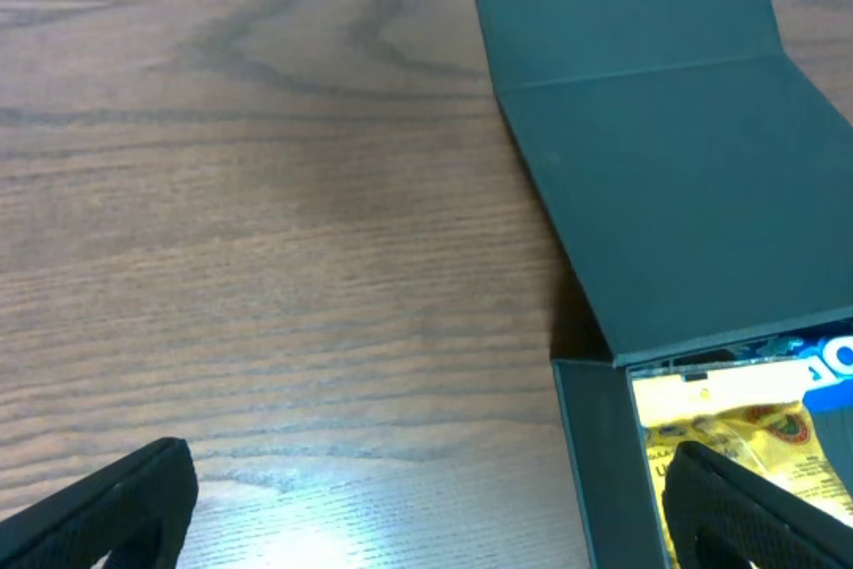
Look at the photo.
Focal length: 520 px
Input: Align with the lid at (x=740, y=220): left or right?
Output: right
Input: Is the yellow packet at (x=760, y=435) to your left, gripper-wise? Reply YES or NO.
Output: NO
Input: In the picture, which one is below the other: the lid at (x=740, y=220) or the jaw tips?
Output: the jaw tips
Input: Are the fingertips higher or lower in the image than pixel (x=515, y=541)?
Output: higher
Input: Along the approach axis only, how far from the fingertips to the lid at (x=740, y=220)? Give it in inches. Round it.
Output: ~7 inches
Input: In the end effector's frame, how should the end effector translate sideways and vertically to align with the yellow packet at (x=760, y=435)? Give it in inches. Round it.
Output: right 6 inches and down 4 inches
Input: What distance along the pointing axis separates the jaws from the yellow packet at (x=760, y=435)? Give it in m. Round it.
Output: ~0.11 metres
